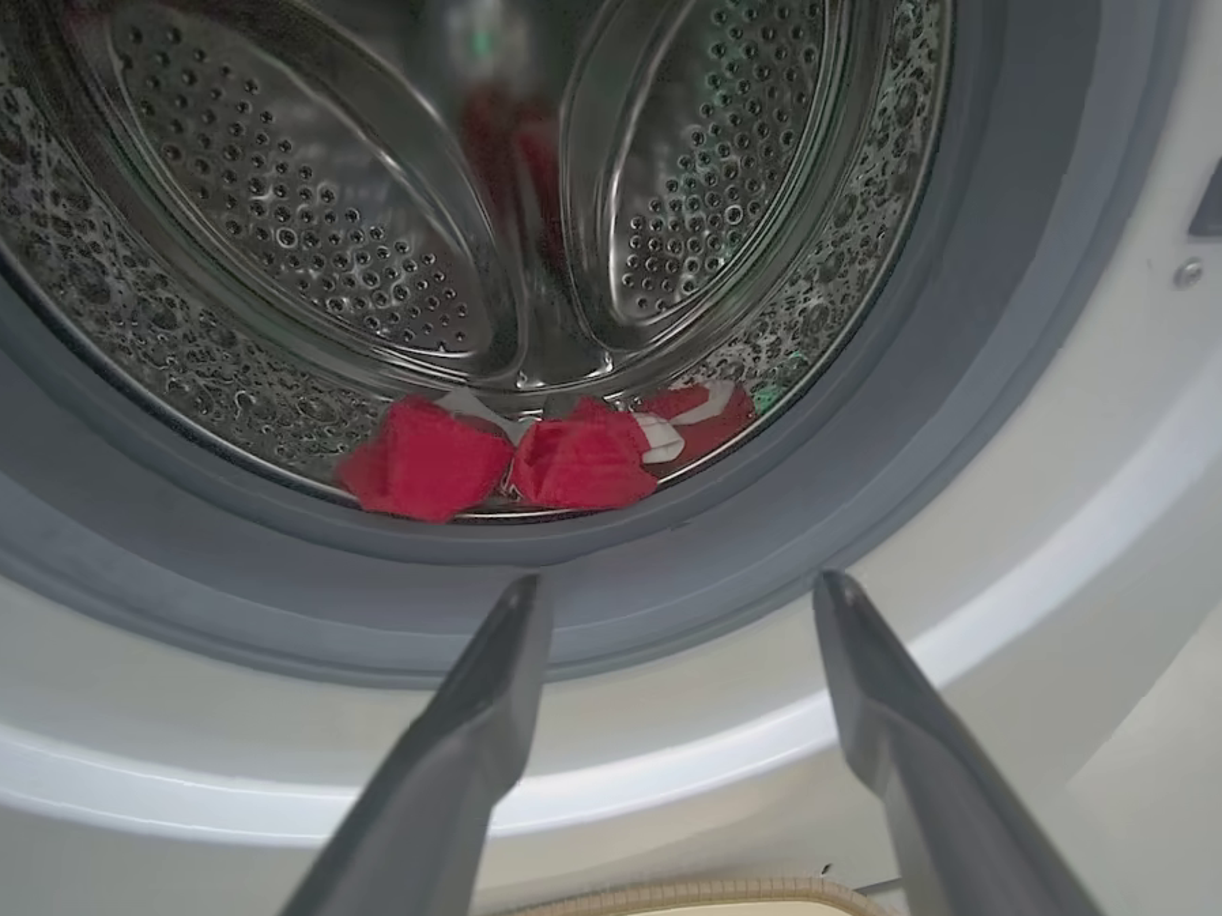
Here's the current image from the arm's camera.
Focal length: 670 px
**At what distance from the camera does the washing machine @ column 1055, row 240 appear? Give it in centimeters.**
16.0 cm

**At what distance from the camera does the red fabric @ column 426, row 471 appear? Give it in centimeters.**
23.9 cm

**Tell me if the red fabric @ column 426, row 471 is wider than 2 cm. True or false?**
True

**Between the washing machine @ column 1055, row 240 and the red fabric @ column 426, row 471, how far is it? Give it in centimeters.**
20.4 cm

